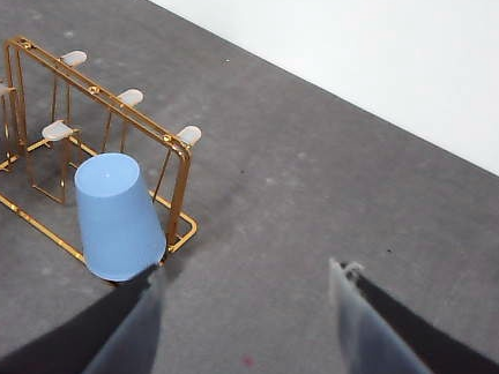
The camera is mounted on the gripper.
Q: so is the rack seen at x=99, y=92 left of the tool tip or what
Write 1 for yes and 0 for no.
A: 1
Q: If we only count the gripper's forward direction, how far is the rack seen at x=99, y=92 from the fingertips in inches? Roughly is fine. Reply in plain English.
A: Approximately 15 inches.
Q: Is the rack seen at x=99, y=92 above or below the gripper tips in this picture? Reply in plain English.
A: The rack seen at x=99, y=92 appears above the gripper tips in the picture.
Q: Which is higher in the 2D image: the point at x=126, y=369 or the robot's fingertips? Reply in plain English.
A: In the 2D image, the robot's fingertips appear higher than the point at x=126, y=369.
